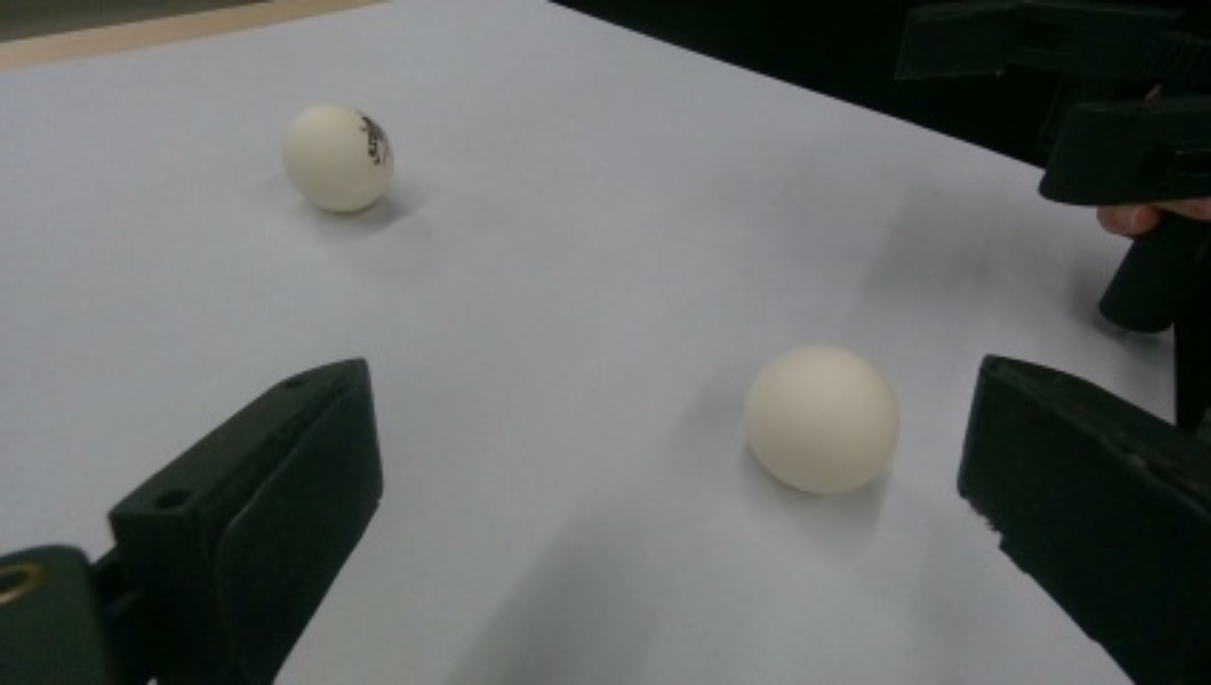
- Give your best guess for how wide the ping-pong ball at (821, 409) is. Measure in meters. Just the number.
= 0.038
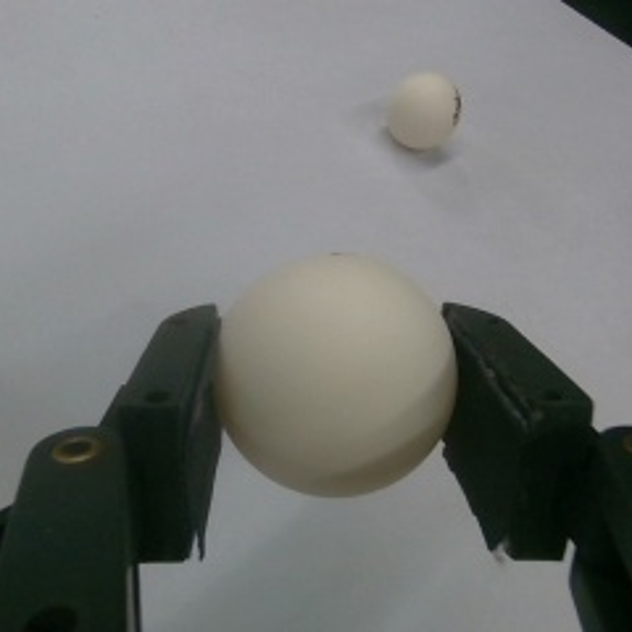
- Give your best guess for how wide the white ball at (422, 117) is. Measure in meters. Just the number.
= 0.036
